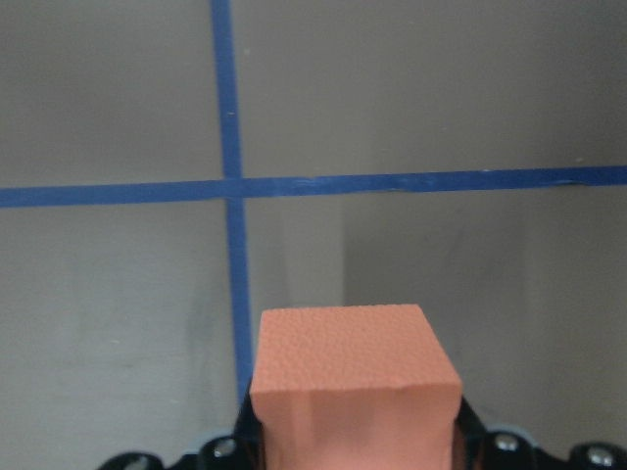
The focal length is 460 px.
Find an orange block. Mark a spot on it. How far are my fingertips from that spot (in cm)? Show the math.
Where the fingertips would meet: pixel (349, 400), depth ≈ 16.0 cm
Orange block: pixel (356, 389), depth ≈ 12.9 cm
Ahead = object depth - fingertip depth = 12.9 - 16.0 = -3.1 cm
Right of the fingertips ≈ -0.1 cm
Down from the fingertips ≈ -1.5 cm
Straight-line distance = √(ahead² + right² + down²) = √((-3.1)² + (-0.1)² + (-1.5)²) = 3.4 cm
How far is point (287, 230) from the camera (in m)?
0.251
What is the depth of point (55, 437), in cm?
26.6
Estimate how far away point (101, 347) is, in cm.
26.0
